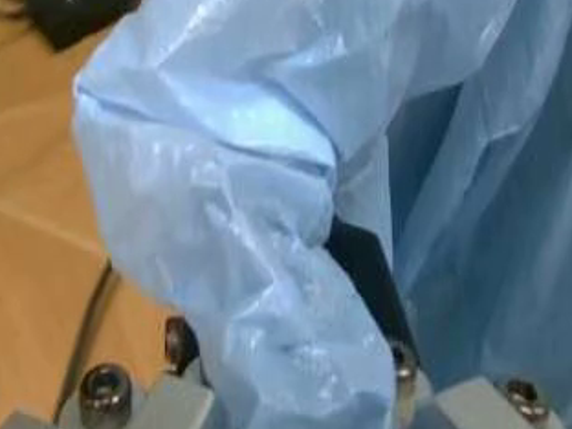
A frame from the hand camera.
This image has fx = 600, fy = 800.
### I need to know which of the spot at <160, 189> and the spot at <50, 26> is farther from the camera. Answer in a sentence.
When the spot at <160, 189> and the spot at <50, 26> are compared by camera distance, the farther is the spot at <50, 26>.

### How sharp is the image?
The image is rather soft and blurry, with little fine detail.

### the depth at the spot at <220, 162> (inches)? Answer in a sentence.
Measured from the camera, the spot at <220, 162> is 3.5 inches away.

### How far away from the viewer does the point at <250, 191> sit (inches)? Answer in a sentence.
From the viewpoint of this photo, the point at <250, 191> is 3.6 inches away.

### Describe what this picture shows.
A close-up from a gripper camera shows crumpled, shiny, pale blue plastic-like material in front of the gripper, with an orange-brown surface behind it on the left.

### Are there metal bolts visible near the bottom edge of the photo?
Yes, several metal bolts can be seen along the bottom.

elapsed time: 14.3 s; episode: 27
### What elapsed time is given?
14.3 s

